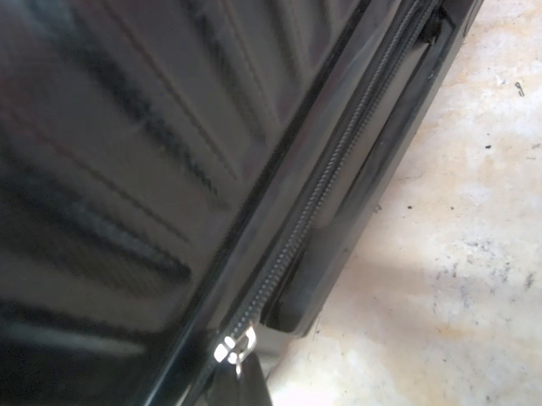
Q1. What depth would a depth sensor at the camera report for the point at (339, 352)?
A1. 18.3 centimetres

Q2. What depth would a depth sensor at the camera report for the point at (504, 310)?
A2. 17.2 centimetres

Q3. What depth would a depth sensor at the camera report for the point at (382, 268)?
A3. 20.0 centimetres

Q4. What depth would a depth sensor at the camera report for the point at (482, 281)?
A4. 18.1 centimetres

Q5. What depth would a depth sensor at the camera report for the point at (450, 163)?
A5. 22.2 centimetres

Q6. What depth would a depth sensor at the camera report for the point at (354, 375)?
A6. 17.5 centimetres

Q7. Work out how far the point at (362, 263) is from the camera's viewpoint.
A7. 20.5 centimetres

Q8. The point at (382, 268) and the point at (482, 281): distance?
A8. 5.2 centimetres

